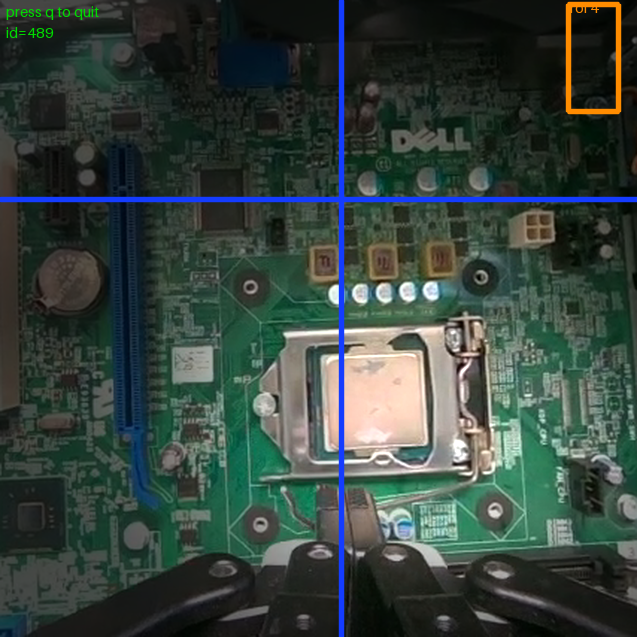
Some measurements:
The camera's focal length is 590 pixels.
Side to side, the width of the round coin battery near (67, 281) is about 0.023m.
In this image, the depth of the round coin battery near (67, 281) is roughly 0.184m.
